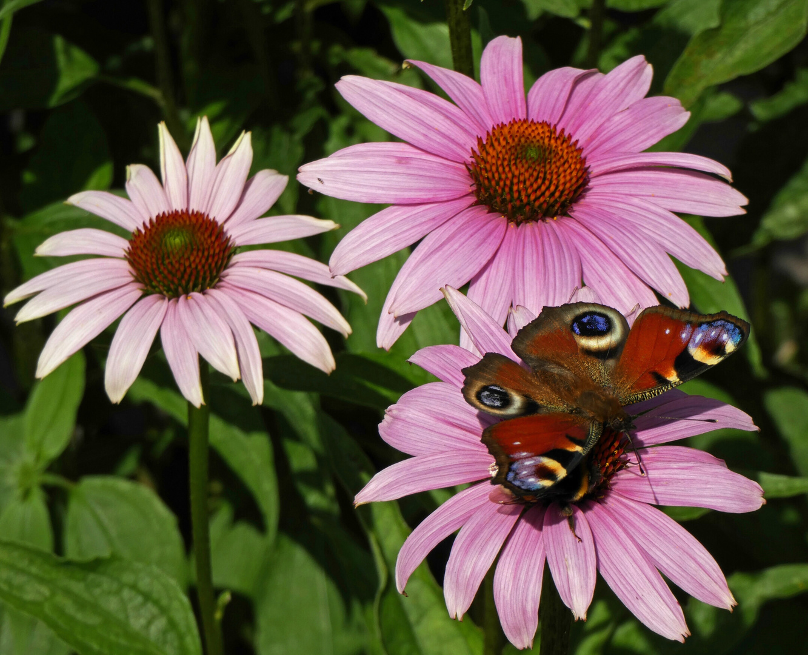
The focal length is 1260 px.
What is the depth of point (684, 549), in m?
0.243
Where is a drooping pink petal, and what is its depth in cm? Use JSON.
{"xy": [386, 176], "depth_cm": 28.0}
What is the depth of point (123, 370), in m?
0.268
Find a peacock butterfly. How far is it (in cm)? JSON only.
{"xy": [584, 387], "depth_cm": 25.5}
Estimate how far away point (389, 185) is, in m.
0.278
